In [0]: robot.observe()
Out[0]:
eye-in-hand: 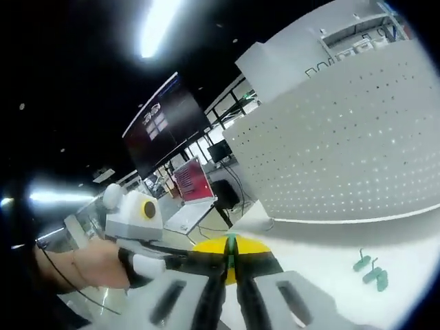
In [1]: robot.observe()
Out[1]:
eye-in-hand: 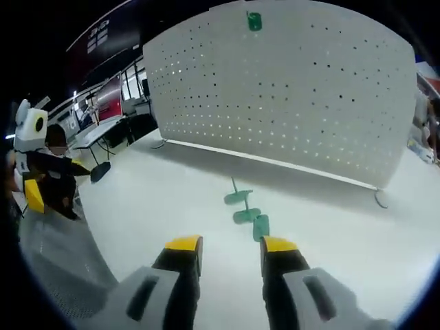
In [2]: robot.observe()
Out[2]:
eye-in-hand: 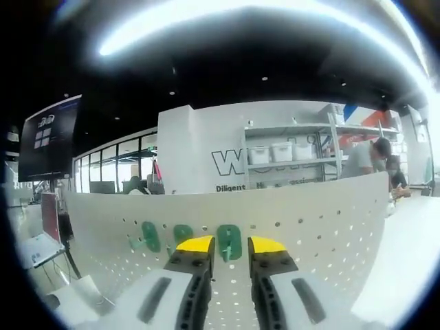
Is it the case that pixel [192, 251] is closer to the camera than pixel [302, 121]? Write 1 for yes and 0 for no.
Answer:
1
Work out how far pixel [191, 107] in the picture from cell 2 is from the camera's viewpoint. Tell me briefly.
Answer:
Roughly 2828 millimeters from the viewpoint.
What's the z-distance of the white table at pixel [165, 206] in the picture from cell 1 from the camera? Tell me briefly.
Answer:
Estimated at 255 millimeters.
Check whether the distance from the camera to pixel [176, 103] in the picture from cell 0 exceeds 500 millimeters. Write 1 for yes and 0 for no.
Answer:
1
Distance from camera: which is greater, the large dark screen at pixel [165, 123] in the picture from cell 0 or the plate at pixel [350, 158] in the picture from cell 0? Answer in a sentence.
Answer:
The large dark screen is deeper.
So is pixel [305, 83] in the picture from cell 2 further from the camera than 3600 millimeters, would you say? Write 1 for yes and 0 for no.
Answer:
0
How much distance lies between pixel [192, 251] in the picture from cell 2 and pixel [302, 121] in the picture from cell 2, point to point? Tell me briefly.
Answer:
About 3054 millimeters, straight-line.
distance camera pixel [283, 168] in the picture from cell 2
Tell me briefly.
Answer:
2422 millimeters from the camera.
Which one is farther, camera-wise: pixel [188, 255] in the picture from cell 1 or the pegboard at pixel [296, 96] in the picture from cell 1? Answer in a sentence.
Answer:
That's the pegboard at pixel [296, 96] in the picture from cell 1.
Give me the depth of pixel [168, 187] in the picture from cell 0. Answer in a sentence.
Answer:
The depth is 4470 millimeters.
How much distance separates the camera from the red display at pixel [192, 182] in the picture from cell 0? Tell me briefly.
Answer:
Depth: 825 millimeters.
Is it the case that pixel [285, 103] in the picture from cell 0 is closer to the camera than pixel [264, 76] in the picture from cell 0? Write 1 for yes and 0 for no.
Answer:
1
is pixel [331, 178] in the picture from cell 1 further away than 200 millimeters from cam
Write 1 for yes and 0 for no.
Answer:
1
